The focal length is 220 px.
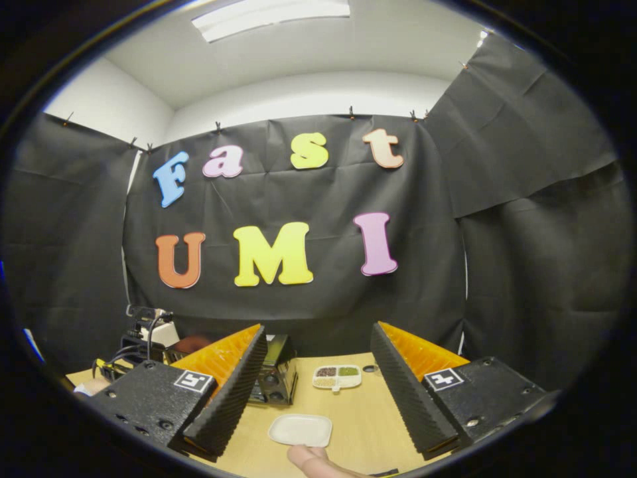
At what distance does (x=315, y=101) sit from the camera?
1.257 m

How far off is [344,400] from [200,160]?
1454 mm

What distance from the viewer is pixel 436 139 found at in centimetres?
96.2

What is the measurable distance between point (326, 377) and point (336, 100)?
180.5cm

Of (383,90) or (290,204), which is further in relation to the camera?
(383,90)

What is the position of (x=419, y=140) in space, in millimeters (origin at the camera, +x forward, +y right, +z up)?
(1028, 599, 662)

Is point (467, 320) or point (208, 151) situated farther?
point (208, 151)

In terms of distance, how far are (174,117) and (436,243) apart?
99.04 inches

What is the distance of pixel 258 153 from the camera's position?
1.087 metres

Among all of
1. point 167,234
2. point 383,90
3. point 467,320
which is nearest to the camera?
point 467,320

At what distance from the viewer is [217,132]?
110.5 cm

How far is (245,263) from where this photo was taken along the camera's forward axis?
930 millimetres

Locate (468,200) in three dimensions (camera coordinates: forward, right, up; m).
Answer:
(0.788, 0.689, 0.203)

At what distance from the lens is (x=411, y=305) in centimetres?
84.2

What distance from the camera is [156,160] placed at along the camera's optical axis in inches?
40.89

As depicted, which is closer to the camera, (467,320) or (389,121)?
(467,320)

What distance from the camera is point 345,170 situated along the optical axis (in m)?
1.029

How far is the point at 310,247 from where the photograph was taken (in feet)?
3.123

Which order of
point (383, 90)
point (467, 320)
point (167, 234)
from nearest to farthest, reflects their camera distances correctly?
point (467, 320) < point (167, 234) < point (383, 90)

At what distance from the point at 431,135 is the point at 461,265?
86.1 centimetres

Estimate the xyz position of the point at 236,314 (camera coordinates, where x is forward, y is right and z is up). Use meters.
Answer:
(0.857, -0.369, -0.385)

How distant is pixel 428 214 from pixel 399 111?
918 mm

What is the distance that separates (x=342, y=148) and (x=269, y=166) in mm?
412
